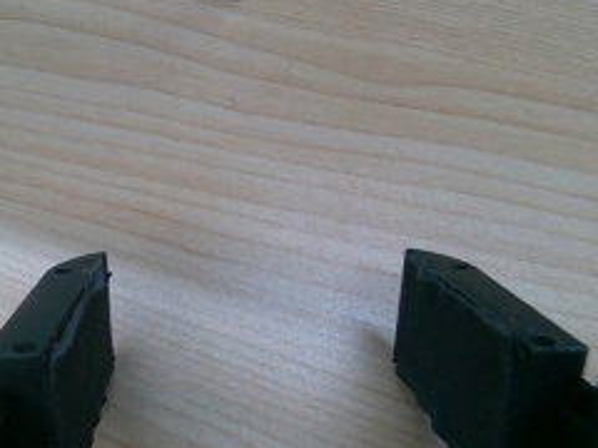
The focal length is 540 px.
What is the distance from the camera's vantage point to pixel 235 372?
108 millimetres

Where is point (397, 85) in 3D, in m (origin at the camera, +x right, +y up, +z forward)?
(0.027, 0.039, 0.160)

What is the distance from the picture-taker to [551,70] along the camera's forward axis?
0.171m

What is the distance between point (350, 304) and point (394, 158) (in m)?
0.045

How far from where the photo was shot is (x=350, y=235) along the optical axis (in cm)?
13.0

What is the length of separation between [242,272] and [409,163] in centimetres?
5.4

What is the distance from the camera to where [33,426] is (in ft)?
0.194

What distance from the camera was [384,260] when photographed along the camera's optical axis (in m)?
0.128

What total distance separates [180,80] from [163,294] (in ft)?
0.219

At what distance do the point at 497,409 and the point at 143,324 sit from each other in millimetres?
69

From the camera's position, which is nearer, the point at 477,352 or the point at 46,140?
the point at 477,352

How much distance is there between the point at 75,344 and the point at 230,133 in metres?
0.086

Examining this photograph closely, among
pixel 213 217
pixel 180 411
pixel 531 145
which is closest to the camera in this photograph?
pixel 180 411

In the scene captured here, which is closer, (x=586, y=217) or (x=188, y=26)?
(x=586, y=217)

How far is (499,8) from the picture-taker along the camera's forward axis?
18.5cm

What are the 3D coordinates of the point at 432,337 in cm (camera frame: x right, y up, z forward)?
(2.0, -1.7, 8.5)

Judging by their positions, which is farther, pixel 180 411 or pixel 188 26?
pixel 188 26

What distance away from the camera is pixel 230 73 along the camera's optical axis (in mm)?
155

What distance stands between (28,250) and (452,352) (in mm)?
91

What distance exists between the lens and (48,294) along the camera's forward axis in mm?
73

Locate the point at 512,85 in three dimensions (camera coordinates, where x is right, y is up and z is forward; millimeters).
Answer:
(59, 39, 166)

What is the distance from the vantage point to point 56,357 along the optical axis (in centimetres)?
6.0

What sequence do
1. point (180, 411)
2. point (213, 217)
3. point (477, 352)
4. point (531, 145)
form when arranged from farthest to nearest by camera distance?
point (531, 145)
point (213, 217)
point (180, 411)
point (477, 352)
